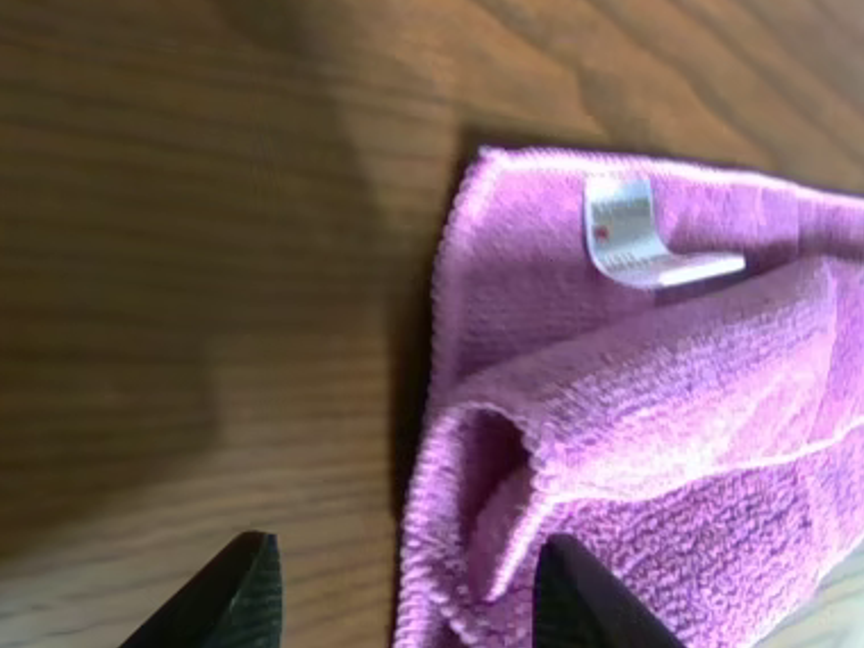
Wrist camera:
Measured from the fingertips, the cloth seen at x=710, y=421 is 8.2 centimeters away.
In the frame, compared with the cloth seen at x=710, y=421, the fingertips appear lower.
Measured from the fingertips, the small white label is 9.5 centimeters away.
